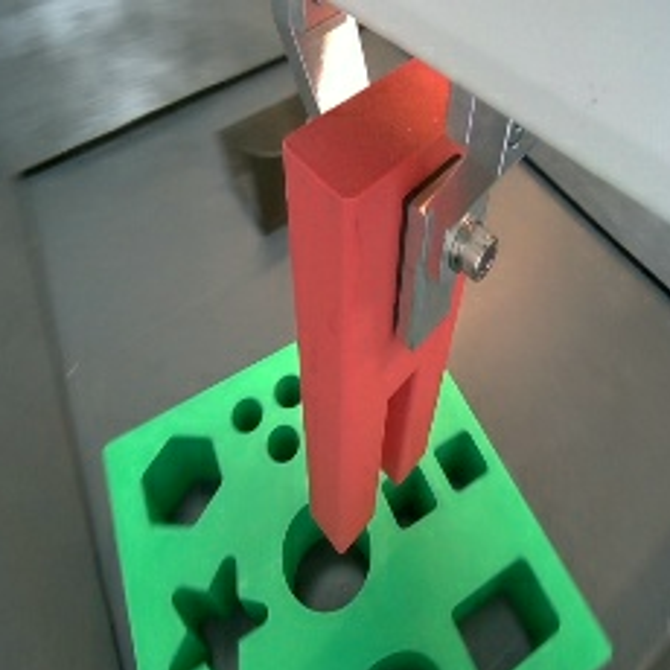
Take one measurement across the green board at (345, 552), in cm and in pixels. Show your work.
Real size ≈ 24.2 cm
Endpoints: (127, 588), (533, 523)
Size in the image = √((533 - 127)² + (588 - 523)²) = 411 px
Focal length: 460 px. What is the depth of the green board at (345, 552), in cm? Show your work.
Depth = focal length · real size / size in the image = 460 · 24.2 / 411 = 27.1 cm
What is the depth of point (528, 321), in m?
0.41
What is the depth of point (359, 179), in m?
0.12
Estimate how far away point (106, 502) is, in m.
0.34
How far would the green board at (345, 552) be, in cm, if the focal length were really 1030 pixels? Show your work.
Depth = focal length · real size / size in the image = 1030 · 24.2 / 411 = 60.6 cm
